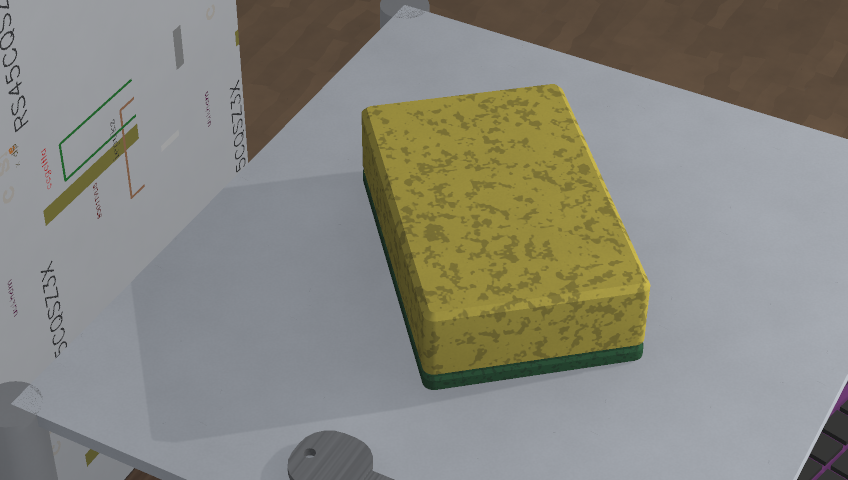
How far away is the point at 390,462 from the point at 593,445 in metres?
0.063

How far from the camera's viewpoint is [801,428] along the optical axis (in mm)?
576

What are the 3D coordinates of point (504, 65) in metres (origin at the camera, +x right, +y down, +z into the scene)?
(0.032, -0.069, 0.725)

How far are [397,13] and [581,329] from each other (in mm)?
217

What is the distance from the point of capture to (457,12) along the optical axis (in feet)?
8.308

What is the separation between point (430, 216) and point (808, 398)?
0.442 feet

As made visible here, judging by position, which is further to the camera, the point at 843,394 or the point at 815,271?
the point at 843,394

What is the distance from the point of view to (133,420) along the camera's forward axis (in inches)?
22.76

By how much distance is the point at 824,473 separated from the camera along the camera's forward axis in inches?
36.17

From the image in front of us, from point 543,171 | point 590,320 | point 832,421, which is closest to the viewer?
point 590,320

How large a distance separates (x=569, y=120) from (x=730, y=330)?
0.094 metres

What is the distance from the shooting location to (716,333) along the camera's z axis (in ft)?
1.998

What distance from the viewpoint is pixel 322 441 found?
0.567m

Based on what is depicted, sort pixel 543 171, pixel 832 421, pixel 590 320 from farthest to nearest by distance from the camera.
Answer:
pixel 832 421
pixel 543 171
pixel 590 320

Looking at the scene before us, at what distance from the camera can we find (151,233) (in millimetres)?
1123

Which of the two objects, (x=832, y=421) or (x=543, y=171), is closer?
(x=543, y=171)

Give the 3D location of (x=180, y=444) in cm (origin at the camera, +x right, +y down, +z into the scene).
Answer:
(-7.6, 6.3, 57.0)

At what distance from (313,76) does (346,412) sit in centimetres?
186.0

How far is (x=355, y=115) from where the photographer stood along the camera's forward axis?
2.294ft

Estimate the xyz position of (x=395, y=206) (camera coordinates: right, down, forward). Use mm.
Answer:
(-9, -11, 607)

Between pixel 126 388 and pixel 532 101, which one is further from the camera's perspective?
pixel 532 101

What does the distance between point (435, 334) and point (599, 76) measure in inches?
7.35

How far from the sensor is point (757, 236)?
646 mm
